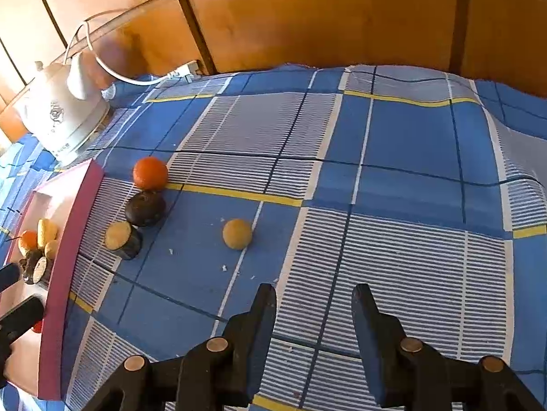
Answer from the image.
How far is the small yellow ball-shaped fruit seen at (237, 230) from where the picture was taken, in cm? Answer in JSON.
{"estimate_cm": 21.2}

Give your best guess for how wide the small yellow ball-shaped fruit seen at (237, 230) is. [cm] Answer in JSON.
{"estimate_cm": 2.4}

